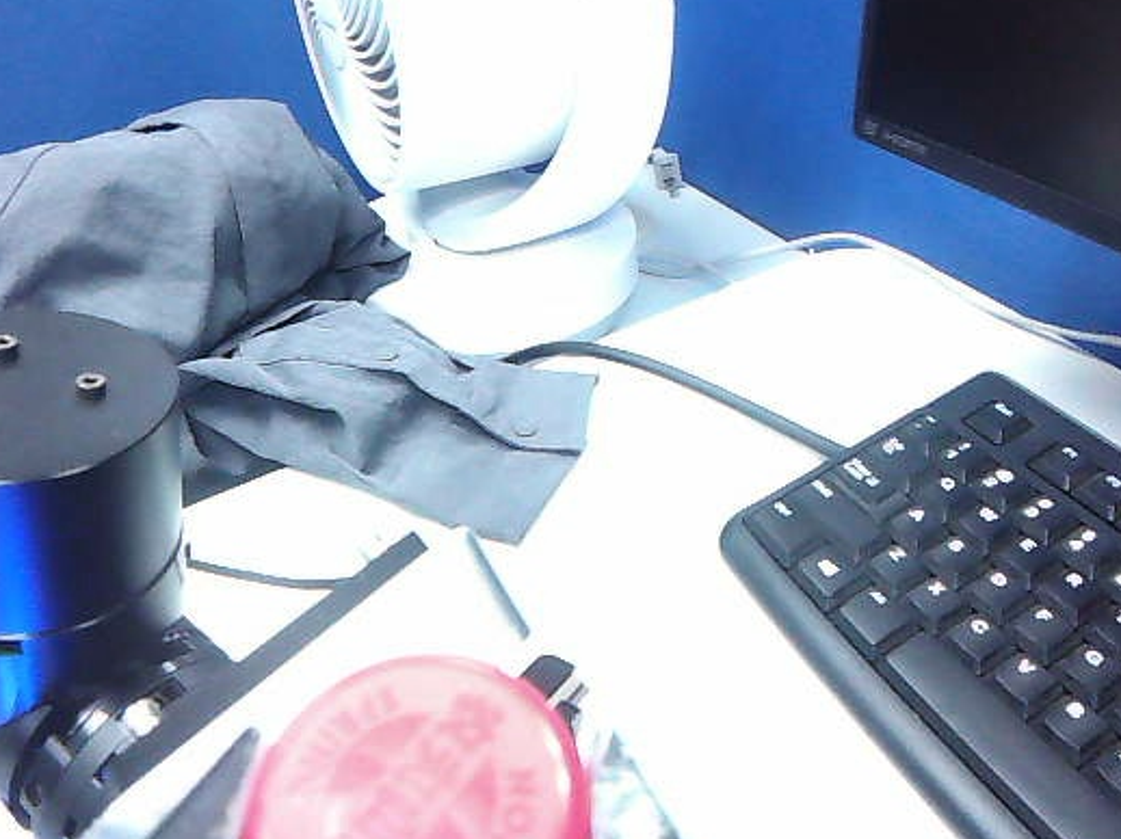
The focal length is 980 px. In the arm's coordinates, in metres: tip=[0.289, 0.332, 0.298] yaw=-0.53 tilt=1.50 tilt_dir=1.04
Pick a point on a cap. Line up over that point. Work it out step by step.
Cap: at (414, 773)
Going straight down, the gripper lands at: (429, 745)
Error right in the picture ≈ 0.001 m
Error up in the picture ≈ -0.009 m
Picture right, in the arm's axes = (cos(yaw), sin(yaw)) = (cos(-0.53), sin(-0.53)) = (0.863, -0.506)
Picture up, in the arm's axes = (-sin(yaw), cos(yaw)) = (0.506, 0.863)
Move = error right · picture right + error up · picture up = 0.001 · (0.863, -0.506) + (-0.009) · (0.506, 0.863) = (-0.004, -0.008) m
Goal = tip + move = (0.289, 0.332) + (-0.004, -0.008) = (0.285, 0.324) m
Length of the move = √((-0.004)² + (-0.008)²) = 0.009 m
Lined up already (within 0.02 m)? 0.009 < 0.02, so yes
